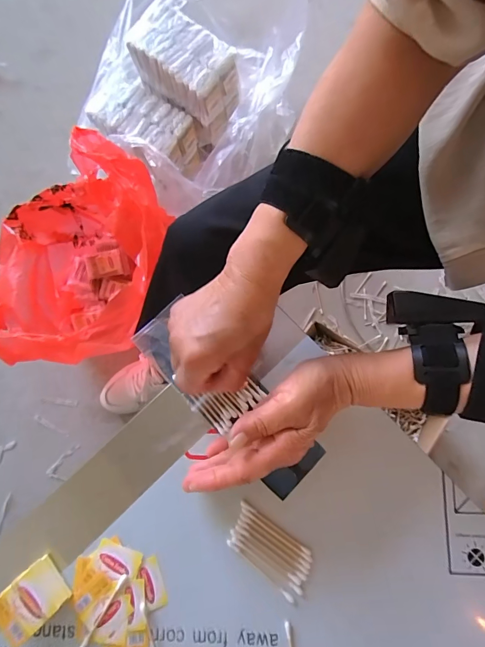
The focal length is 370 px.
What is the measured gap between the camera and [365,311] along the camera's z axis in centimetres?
82.2

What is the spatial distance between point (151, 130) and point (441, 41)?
651mm

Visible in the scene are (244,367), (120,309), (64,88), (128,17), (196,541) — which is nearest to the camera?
(244,367)

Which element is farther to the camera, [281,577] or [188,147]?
[188,147]

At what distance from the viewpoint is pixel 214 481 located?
28.8cm

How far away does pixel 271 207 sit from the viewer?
0.274m

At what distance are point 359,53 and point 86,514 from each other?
0.416 m

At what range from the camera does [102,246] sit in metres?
0.815

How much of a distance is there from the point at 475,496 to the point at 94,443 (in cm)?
79.8

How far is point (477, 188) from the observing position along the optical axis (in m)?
0.298

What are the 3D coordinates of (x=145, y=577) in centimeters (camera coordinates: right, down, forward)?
(-8.5, 22.1, 31.8)

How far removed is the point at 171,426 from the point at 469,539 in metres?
0.283

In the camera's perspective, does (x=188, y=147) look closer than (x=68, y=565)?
No

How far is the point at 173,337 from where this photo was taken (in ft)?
0.947

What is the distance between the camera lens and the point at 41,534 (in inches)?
12.82

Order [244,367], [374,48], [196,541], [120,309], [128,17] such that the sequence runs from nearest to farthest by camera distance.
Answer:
[374,48]
[244,367]
[196,541]
[120,309]
[128,17]

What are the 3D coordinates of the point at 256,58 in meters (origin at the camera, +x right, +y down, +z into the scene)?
(0.031, -0.587, 0.800)

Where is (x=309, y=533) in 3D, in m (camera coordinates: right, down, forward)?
(0.059, 0.187, 0.330)

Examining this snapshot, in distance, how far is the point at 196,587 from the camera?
0.321m

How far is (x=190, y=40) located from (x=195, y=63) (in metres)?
0.045

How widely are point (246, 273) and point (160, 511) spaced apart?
0.754 ft

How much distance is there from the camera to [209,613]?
1.044ft

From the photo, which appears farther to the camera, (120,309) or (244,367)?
(120,309)
